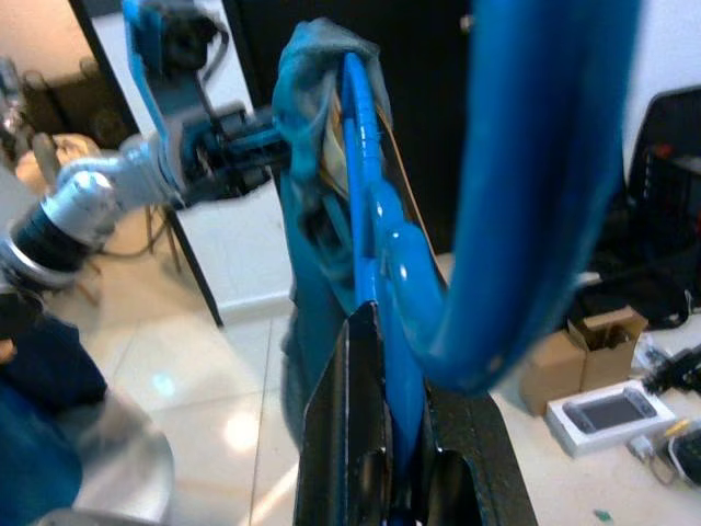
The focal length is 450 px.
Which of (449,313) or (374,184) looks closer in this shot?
(449,313)

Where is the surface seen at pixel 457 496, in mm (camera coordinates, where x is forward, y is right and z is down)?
(62, 15, 34)

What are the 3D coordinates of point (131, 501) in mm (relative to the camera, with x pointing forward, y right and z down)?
(647, -321, 365)

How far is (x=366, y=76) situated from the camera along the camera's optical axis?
0.140 m

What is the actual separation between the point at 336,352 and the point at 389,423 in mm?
18

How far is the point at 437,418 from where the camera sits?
65 mm

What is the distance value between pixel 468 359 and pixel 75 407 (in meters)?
0.802

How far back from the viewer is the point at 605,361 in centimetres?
96.4

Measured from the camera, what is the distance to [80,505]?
2.163ft

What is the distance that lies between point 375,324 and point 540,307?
0.036m

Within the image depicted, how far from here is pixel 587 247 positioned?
0.050 m

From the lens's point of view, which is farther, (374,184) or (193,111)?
(193,111)

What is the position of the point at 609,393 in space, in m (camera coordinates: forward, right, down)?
(0.983, 0.582, 0.313)

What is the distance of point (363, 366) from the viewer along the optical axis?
72 millimetres

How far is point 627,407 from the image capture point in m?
0.953

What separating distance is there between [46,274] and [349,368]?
1.381ft

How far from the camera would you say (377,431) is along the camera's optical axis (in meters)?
0.063

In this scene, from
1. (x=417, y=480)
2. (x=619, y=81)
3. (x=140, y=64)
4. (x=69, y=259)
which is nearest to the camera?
(x=619, y=81)

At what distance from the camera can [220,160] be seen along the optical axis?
12.16 inches

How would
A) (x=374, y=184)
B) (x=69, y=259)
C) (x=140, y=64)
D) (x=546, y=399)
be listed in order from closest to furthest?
(x=374, y=184) < (x=140, y=64) < (x=69, y=259) < (x=546, y=399)

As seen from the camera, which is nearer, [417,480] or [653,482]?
[417,480]

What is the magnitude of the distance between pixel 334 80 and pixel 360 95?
3.3 centimetres

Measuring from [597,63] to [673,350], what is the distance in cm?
130.1
